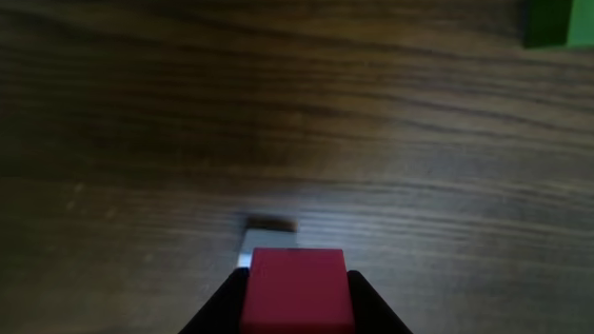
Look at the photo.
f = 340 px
What's the camera depth reading for the red cube at (296, 288)? Round it. Write numbers in words.
eight centimetres
Pick the farther one: the worktop at (121, 111) or the green cube at (579, 11).
the worktop
How far away from the viewer does the spot at (100, 202) sit? Round it. Write numbers in words.
seventeen centimetres
How far is the spot at (311, 255) from the spot at (100, 202)? Round it. Write numbers in words.
thirteen centimetres
Using depth, how far is the green cube at (579, 11) from the worktop at (121, 111)? Round it. Write numbers in words.
nineteen centimetres
